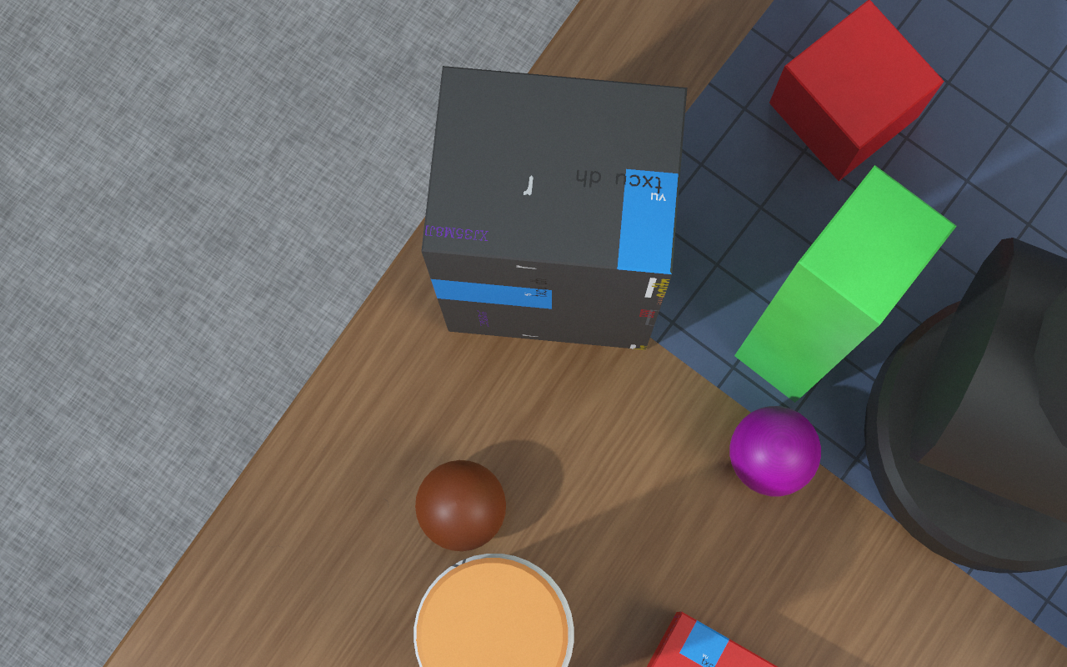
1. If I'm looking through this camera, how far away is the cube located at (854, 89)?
67.4 centimetres from the camera.
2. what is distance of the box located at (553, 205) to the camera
55.8 centimetres, roughly.
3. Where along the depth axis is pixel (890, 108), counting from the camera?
It's about 67.3 centimetres away.
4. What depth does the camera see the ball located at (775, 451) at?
It's 65.5 centimetres away.
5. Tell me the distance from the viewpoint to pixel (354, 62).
The depth is 159.0 centimetres.
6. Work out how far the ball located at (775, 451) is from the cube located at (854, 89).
16.4 centimetres or so.
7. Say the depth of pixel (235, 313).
I'd say 154.1 centimetres.
